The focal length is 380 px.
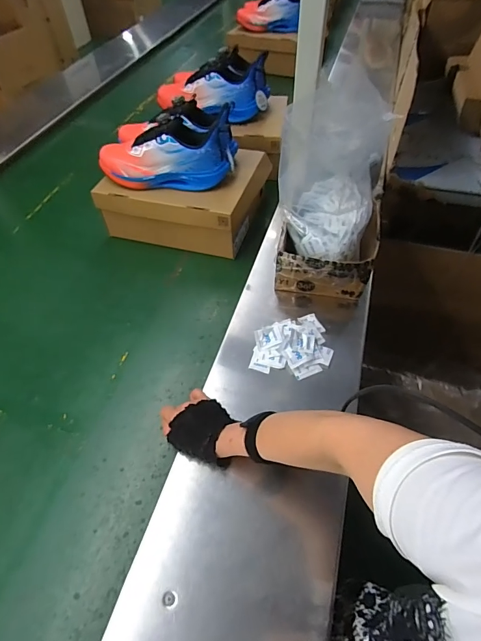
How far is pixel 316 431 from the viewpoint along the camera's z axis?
1.190 feet

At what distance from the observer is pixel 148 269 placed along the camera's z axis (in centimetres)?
79.3

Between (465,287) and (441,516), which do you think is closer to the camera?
(441,516)

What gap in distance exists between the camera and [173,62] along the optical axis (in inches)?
62.13

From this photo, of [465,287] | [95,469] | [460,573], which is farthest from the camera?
[465,287]

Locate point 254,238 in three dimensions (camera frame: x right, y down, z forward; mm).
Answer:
(31, -179, 825)

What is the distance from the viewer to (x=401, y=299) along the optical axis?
1.23m

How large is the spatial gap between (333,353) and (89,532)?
43.9 cm

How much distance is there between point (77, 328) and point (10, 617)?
0.42m

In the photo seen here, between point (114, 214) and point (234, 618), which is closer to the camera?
point (234, 618)

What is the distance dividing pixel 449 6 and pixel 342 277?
1073 mm

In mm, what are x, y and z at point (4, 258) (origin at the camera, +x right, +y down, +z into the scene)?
(-541, -143, 863)

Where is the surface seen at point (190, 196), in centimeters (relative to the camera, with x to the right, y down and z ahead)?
(-10.3, -25.3, 76.6)

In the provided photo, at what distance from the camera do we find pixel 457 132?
102.6cm

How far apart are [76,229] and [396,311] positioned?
1.00 meters

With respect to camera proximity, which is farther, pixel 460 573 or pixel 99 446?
pixel 99 446

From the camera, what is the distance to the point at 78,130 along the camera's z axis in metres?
1.20

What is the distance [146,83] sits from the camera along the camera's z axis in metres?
1.43

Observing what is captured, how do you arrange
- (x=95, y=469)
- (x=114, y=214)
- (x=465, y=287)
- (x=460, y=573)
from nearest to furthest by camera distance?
1. (x=460, y=573)
2. (x=95, y=469)
3. (x=114, y=214)
4. (x=465, y=287)

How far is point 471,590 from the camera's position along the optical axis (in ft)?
0.59

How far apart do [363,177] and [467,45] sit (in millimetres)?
832

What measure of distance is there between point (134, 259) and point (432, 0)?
1210mm

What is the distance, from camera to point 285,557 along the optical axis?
0.45 m
